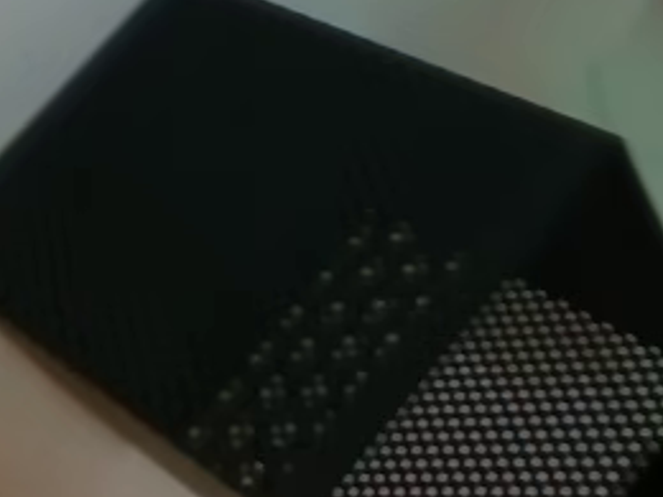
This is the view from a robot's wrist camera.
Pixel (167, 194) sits 9.7 inches from the camera.
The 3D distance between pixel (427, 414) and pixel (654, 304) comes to 2.1 inches.
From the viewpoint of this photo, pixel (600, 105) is 14.7 inches away.
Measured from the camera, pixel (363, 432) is 7.9 inches away.
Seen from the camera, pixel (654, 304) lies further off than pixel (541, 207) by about 1.6 inches.
